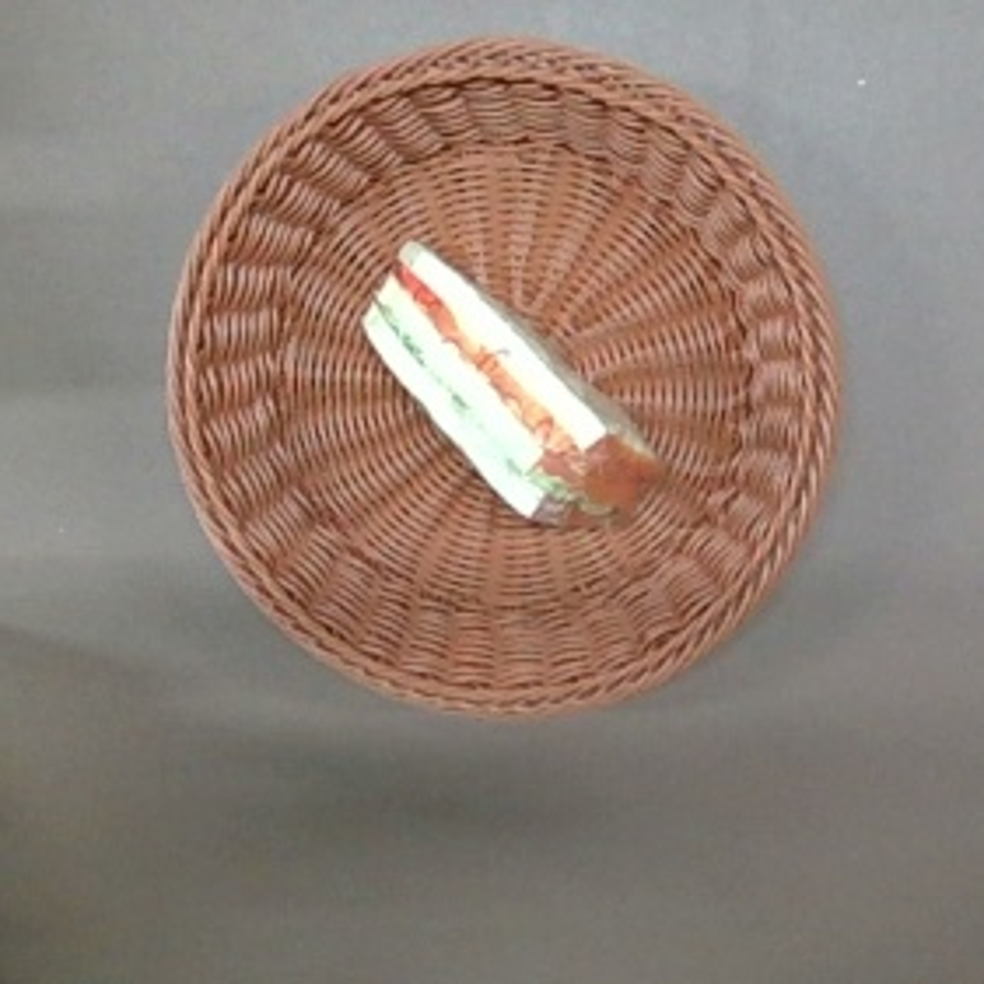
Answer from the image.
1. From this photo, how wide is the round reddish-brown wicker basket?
roughly 0.290 m
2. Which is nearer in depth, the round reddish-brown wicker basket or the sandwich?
the sandwich
